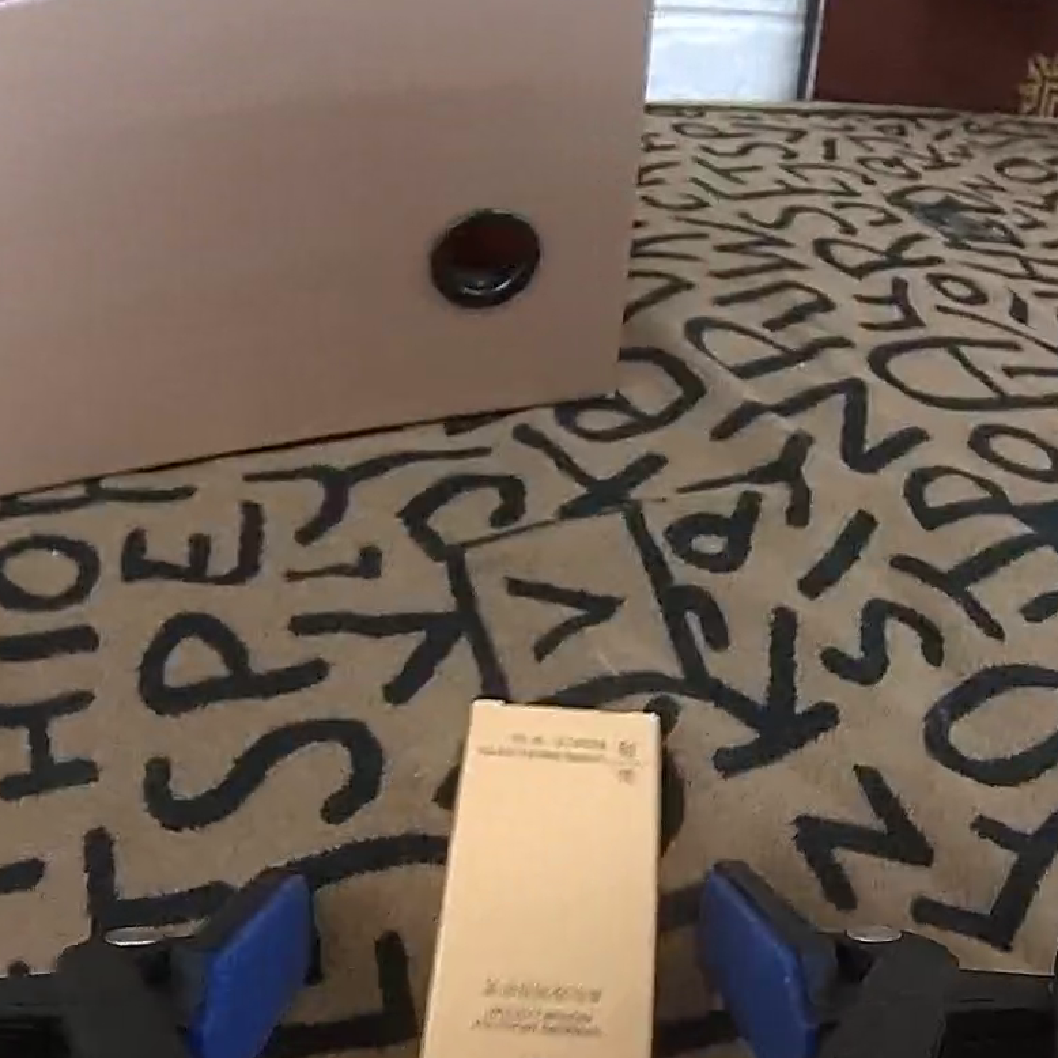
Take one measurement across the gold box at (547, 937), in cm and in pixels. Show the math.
Real size ≈ 2.9 cm
Opposite edges: (436, 932), (657, 942)
Apparent size = √((657 − 436)² + (942 − 932)²) = 221 px
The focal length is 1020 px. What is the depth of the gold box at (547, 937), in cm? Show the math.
Distance = focal length × real size / apparent size = 1020 × 2.9 / 221 = 13.4 cm
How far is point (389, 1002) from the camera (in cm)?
14.8
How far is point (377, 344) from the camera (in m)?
0.229
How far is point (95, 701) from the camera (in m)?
0.187
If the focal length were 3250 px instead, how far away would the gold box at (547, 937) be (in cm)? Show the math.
Distance = focal length × real size / apparent size = 3250 × 2.9 / 221 = 42.6 cm
